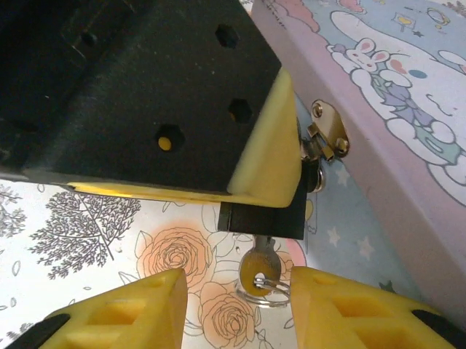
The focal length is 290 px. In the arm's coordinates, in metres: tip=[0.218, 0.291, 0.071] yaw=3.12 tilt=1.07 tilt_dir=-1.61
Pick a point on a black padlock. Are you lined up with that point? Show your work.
Black padlock: at (261, 218)
Going straight down, the gripper lands at: (236, 315)
Error right in the picture ≈ 0.008 m
Error up in the picture ≈ 0.015 m
Picture right, in the arm's axes = (cos(yaw), sin(yaw)) = (cos(3.12), sin(3.12)) = (-1.000, 0.022)
Picture up, in the arm's axes = (-sin(yaw), cos(yaw)) = (-0.022, -1.000)
Move = error right · picture right + error up · picture up = 0.008 · (-1.000, 0.022) + 0.015 · (-0.022, -1.000) = (-0.008, -0.015) m
Target = tip + move = (0.218, 0.291) + (-0.008, -0.015) = (0.210, 0.276) m
Distance to move = √((-0.008)² + (-0.015)²) = 0.017 m
Lined up (within 0.02 m)? 0.017 < 0.02, so yes
